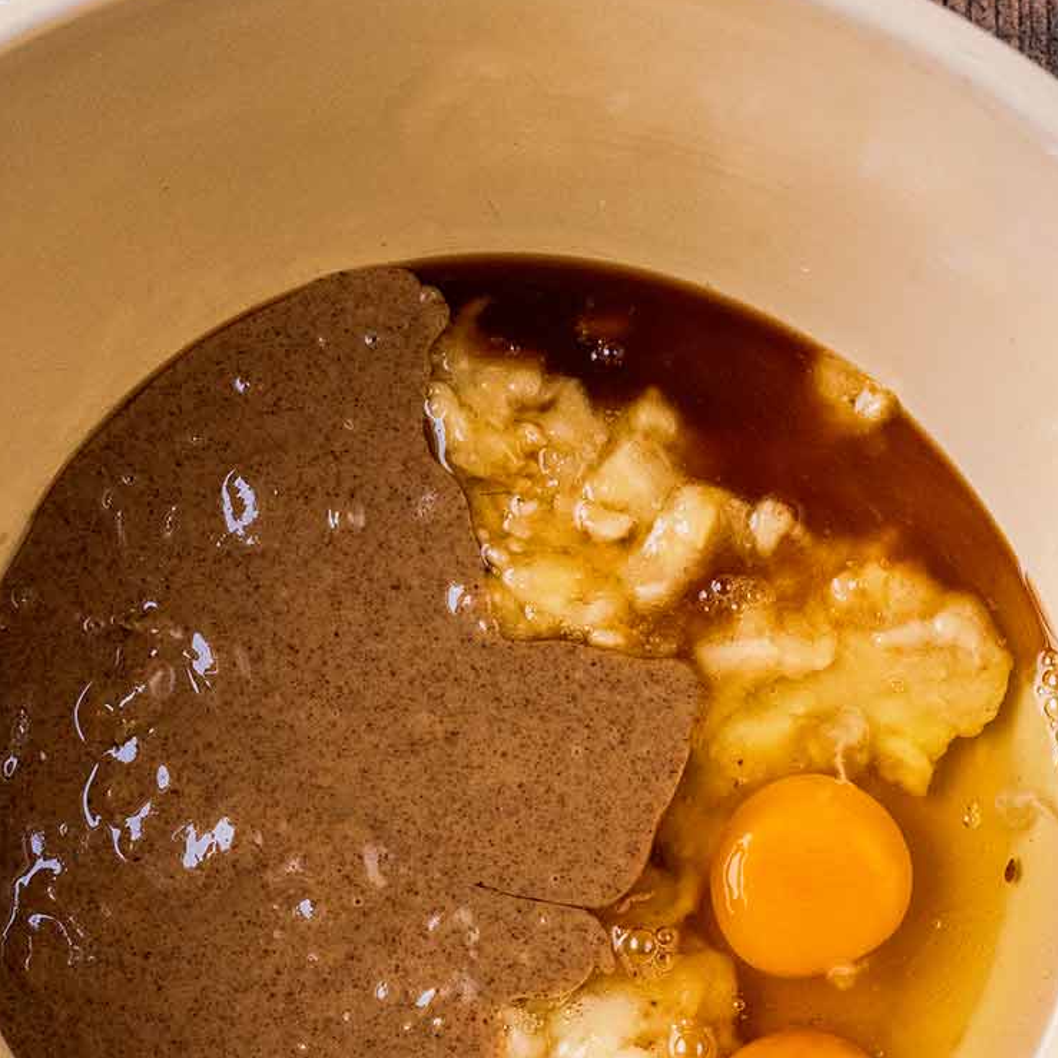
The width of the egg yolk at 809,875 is 36 mm.
